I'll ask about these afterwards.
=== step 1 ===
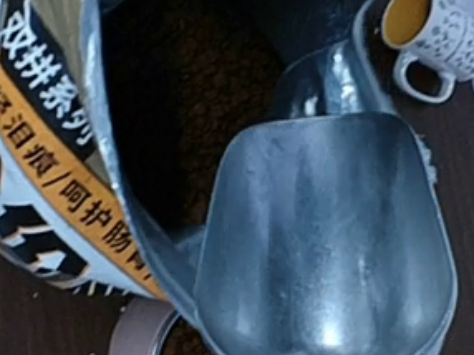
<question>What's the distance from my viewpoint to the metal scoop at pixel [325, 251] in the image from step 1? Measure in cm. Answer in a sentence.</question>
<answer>In camera coordinates, the metal scoop at pixel [325, 251] in the image from step 1 has a depth of 13.8 centimeters.</answer>
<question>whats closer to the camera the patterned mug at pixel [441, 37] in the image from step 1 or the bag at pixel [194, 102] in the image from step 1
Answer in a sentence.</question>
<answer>Between the bag at pixel [194, 102] in the image from step 1 and the patterned mug at pixel [441, 37] in the image from step 1, the nearer to the camera turns out to be the bag.</answer>
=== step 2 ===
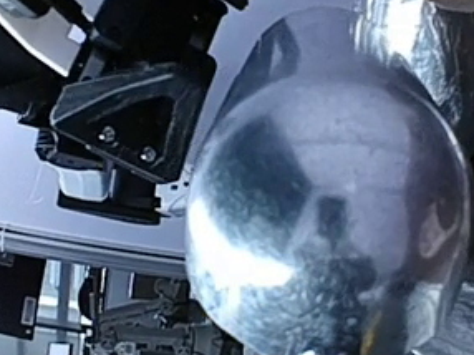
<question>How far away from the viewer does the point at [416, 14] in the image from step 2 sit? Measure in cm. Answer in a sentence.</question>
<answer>The picture puts the point at [416, 14] in the image from step 2 at a depth of 19.9 centimeters.</answer>
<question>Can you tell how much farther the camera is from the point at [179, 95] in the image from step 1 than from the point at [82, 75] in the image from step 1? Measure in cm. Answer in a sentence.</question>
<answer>Measured from the camera, the point at [179, 95] in the image from step 1 sits behind the point at [82, 75] in the image from step 1 by 15.9 centimeters.</answer>
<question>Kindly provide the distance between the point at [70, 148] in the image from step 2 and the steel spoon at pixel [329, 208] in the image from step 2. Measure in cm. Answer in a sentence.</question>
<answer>Between the point at [70, 148] in the image from step 2 and the steel spoon at pixel [329, 208] in the image from step 2, the distance is 33.6 centimeters.</answer>
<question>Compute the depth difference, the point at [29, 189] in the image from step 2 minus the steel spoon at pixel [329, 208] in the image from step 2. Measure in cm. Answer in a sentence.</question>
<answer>Subtracting the depth of the steel spoon at pixel [329, 208] in the image from step 2 from that of the point at [29, 189] in the image from step 2 gives 70.9 centimeters.</answer>
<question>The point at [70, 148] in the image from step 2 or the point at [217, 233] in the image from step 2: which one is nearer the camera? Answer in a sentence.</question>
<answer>From the camera's viewpoint, the closer of the point at [70, 148] in the image from step 2 and the point at [217, 233] in the image from step 2 is the point at [217, 233] in the image from step 2.</answer>
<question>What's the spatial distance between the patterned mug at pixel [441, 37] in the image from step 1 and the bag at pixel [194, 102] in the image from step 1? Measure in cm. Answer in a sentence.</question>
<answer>The segment joining the patterned mug at pixel [441, 37] in the image from step 1 and the bag at pixel [194, 102] in the image from step 1 has a length of 38.7 centimeters.</answer>
